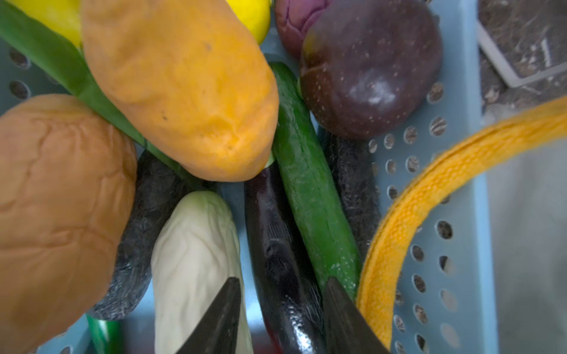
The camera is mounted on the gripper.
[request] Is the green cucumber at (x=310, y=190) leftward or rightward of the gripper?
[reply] The answer is right.
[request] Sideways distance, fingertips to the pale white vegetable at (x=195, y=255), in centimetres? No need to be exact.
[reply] My estimate is 4 cm left.
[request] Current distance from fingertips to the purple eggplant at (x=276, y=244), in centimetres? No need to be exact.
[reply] I'd put it at 2 cm.
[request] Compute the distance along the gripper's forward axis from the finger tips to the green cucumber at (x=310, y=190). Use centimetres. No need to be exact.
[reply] Roughly 3 cm ahead of the tips.
